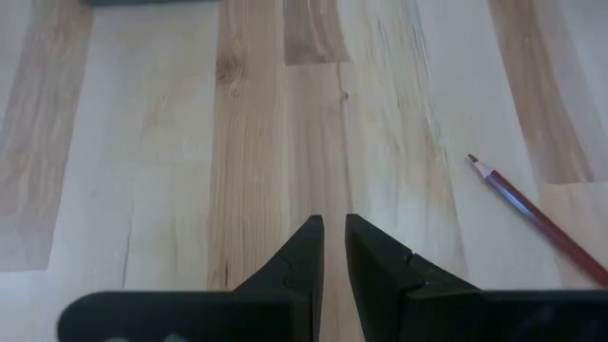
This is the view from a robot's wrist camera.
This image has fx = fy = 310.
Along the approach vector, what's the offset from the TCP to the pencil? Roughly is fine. Roughly 37 millimetres.
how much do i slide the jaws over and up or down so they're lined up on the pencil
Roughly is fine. Adjust 122 millimetres to the right and 33 millimetres down.
